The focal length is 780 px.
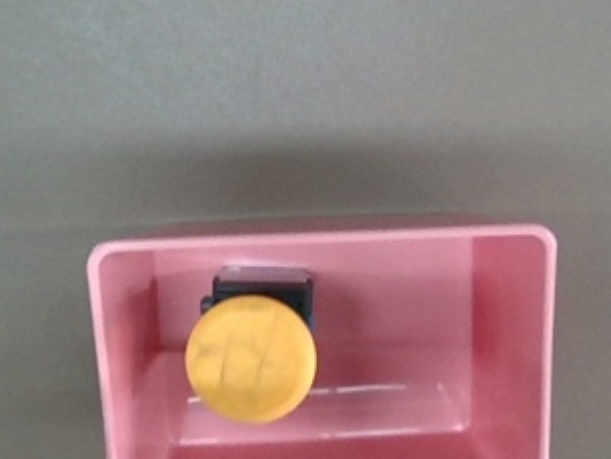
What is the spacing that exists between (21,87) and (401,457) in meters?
0.206

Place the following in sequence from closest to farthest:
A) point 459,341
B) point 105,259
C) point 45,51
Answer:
1. point 105,259
2. point 45,51
3. point 459,341

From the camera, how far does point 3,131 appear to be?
0.295m

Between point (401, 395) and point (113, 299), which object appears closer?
point (113, 299)

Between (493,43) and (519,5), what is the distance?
0.056 ft

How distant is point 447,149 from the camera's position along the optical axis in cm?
30.4

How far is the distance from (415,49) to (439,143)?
0.037 metres

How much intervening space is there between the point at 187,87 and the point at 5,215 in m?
0.087

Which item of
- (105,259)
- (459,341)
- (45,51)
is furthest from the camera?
(459,341)

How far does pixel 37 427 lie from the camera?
1.035ft

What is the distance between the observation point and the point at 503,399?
0.283 meters

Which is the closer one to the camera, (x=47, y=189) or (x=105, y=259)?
(x=105, y=259)

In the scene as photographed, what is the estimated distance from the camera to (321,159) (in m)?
0.302

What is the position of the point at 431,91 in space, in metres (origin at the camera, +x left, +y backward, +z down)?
(-0.049, -0.300, -0.053)

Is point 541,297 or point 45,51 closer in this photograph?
point 541,297

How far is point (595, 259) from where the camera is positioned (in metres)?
0.314

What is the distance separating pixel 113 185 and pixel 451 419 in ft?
0.550

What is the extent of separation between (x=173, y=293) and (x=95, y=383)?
0.050 meters

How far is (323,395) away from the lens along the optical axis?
1.043 feet

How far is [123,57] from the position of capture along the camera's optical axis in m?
0.292

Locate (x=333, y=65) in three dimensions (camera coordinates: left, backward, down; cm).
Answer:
(-1.1, -29.6, -6.3)

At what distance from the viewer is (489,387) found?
297 mm

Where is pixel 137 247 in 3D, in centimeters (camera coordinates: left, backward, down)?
(5.1, -23.4, 0.5)
